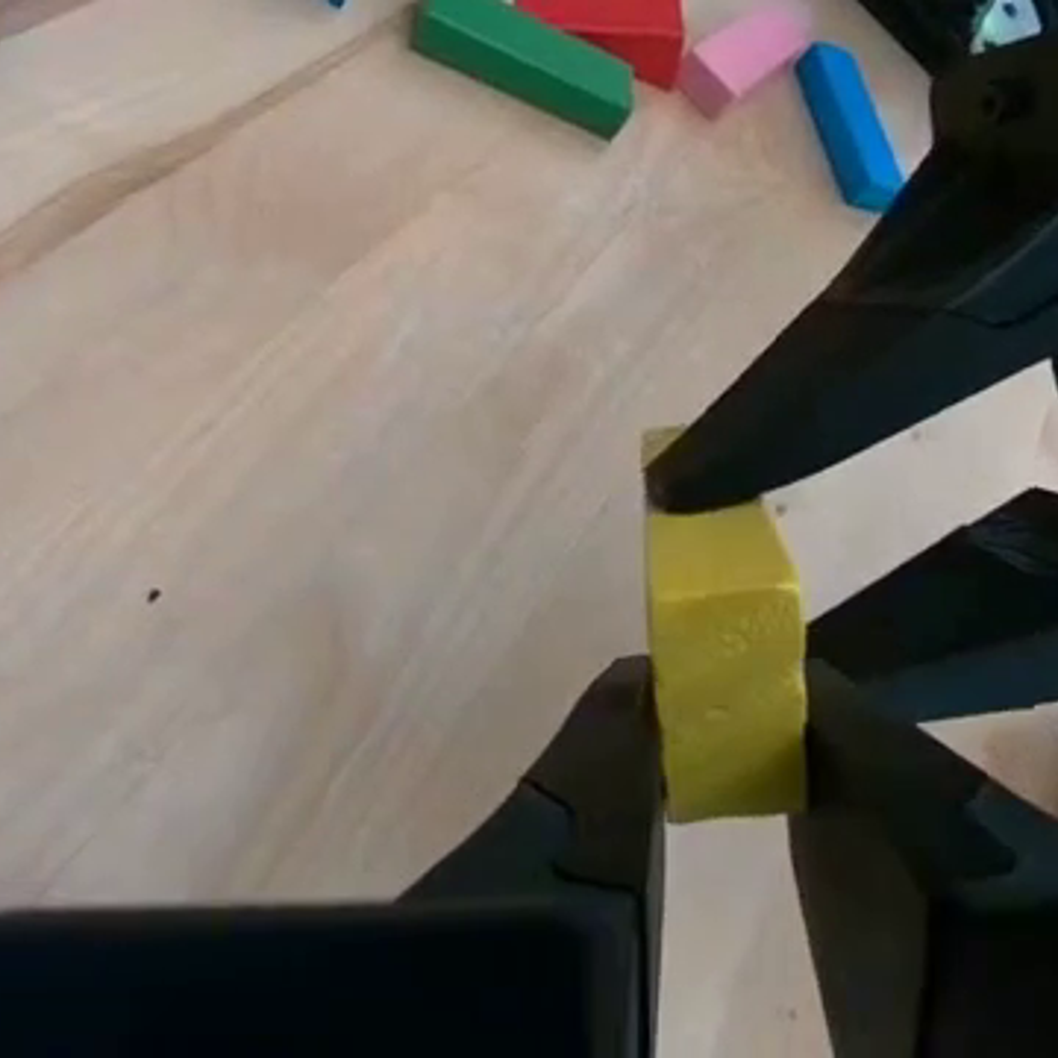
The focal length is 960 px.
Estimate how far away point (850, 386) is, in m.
0.11
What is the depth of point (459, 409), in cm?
25.5
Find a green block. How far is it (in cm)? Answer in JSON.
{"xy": [536, 54], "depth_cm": 30.4}
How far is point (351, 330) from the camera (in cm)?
24.7
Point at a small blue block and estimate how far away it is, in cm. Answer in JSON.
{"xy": [862, 160], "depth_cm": 38.8}
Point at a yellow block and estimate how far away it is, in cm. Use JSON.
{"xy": [724, 586], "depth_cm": 8.7}
